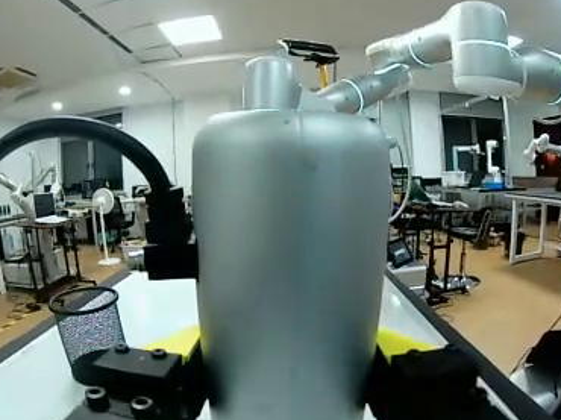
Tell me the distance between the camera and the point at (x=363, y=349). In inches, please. 3.1 inches
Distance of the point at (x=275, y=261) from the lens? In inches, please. 2.8 inches
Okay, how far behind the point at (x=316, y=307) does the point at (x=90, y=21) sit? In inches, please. 88.5 inches
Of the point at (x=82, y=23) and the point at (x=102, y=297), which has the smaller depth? the point at (x=102, y=297)
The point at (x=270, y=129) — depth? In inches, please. 2.7 inches
